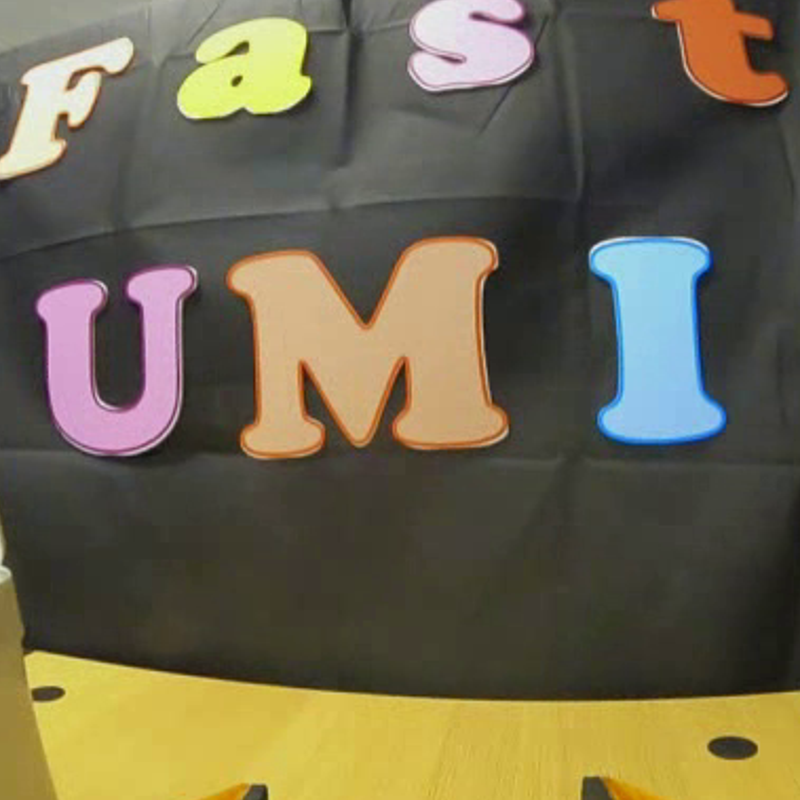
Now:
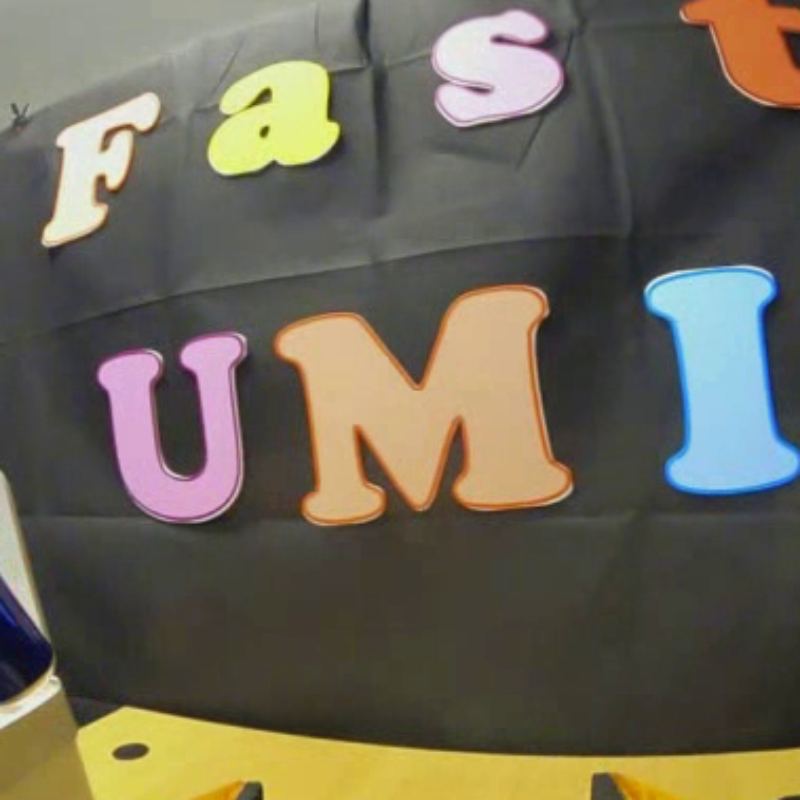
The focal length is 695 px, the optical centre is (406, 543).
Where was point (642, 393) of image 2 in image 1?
[581, 347]
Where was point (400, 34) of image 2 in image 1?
[381, 4]
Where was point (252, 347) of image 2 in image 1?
[203, 280]
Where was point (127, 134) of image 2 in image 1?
[96, 75]
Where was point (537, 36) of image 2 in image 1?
[514, 16]
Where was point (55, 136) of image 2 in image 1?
[22, 74]
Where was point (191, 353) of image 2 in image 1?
[138, 285]
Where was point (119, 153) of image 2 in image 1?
[84, 92]
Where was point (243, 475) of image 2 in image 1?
[181, 407]
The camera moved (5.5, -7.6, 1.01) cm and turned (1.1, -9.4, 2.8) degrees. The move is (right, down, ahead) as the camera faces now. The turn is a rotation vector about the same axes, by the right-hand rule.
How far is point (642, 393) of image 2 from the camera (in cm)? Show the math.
Match in image 1: (581, 347)
Lens distortion: too large to triangulate
Depth ≈ 74.6 cm
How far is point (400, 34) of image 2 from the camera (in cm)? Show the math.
Match in image 1: (381, 4)
Lens distortion: too large to triangulate
Depth ≈ 83.3 cm
